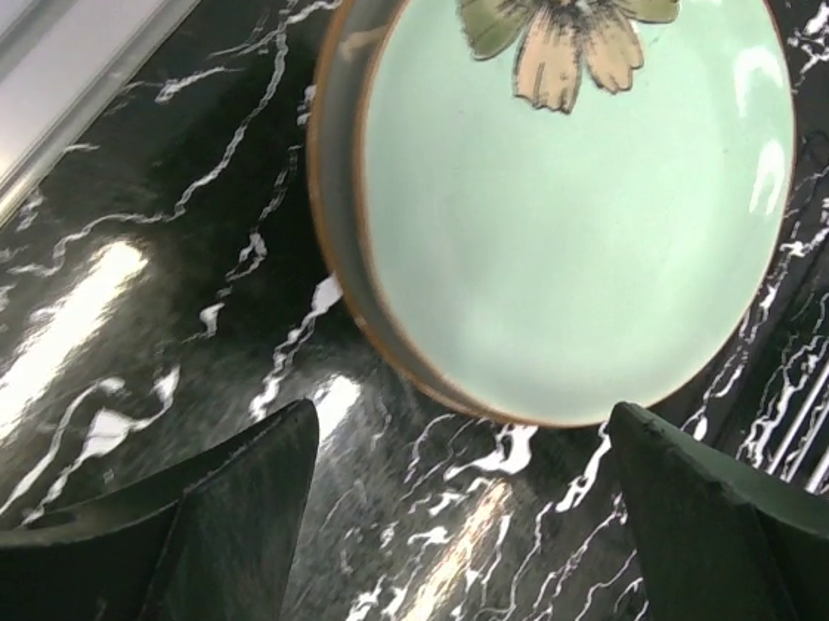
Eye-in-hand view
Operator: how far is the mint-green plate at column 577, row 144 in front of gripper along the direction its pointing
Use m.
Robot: Estimated 0.123 meters.
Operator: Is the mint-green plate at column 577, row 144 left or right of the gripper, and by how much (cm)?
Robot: 4.1 centimeters to the right.
